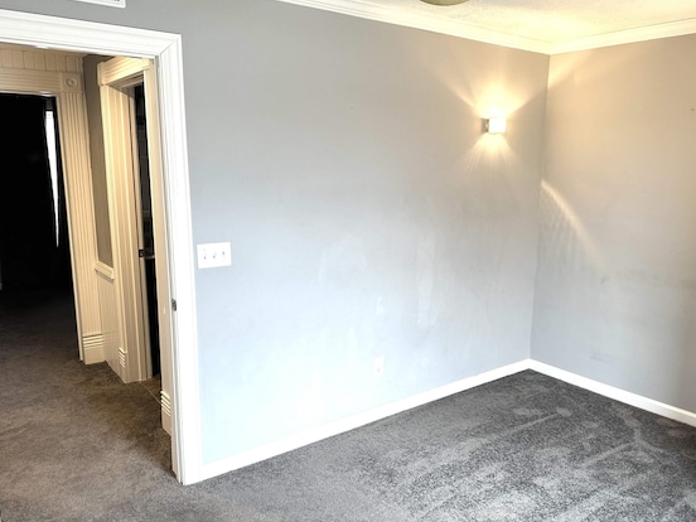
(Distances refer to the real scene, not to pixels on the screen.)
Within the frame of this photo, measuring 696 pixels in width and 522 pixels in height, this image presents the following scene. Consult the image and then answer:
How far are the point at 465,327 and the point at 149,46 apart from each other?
8.60 ft

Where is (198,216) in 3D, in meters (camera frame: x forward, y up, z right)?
(2.57, 0.21, -0.70)

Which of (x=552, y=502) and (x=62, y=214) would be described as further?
(x=62, y=214)

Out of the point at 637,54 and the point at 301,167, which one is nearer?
the point at 301,167

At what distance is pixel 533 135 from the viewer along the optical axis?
392cm

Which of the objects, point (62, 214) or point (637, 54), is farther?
point (62, 214)

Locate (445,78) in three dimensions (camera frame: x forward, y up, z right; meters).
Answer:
(3.34, 1.12, 0.60)

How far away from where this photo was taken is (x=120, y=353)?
4.03 meters

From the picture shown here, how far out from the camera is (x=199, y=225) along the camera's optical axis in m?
2.58

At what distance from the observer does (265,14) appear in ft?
8.56

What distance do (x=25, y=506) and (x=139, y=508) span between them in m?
0.53

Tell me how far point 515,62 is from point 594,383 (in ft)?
7.66

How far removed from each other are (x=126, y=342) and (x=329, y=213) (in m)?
1.94

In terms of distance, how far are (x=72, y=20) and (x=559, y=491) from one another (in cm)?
301

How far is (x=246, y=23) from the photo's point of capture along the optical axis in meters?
2.56

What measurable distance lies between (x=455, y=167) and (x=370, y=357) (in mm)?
1338

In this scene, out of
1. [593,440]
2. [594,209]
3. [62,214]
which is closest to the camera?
[593,440]

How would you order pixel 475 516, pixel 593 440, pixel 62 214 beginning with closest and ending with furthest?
pixel 475 516, pixel 593 440, pixel 62 214

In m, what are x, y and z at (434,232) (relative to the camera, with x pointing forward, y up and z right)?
(3.48, 0.18, 0.56)

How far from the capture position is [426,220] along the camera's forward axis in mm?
3425

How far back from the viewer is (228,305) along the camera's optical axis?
8.98 feet

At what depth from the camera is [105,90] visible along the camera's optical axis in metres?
3.62

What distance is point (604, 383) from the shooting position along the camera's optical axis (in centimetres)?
380
